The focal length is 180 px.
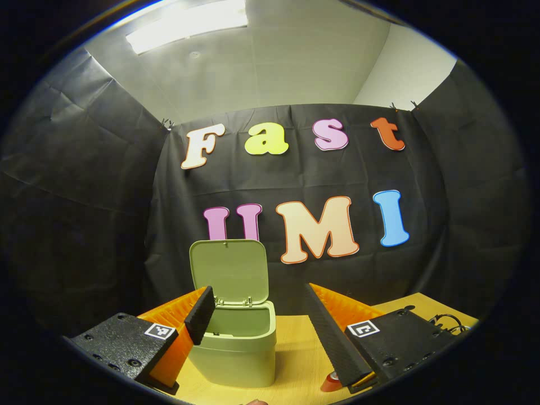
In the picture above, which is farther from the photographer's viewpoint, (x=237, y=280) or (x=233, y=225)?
(x=233, y=225)

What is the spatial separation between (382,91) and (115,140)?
215.5cm

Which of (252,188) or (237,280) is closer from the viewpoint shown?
(237,280)

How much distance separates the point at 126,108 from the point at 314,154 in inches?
39.44

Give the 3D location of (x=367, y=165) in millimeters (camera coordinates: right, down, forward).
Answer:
(475, -204, 770)

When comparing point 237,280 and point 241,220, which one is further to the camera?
point 241,220

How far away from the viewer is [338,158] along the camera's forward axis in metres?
0.804

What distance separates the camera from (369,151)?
2.571 feet

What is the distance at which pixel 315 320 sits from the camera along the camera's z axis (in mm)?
100

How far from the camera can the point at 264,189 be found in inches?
31.88

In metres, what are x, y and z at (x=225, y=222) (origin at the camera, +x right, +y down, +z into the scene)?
(-0.206, 0.105, 0.804)

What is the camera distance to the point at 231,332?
36.1 cm

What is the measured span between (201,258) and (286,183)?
550 millimetres

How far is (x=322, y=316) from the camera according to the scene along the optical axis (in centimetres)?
9.1

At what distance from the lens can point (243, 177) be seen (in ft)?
2.751

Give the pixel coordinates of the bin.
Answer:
(235, 349)

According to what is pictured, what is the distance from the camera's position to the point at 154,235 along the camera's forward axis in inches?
31.99

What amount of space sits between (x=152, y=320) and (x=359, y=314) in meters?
0.126
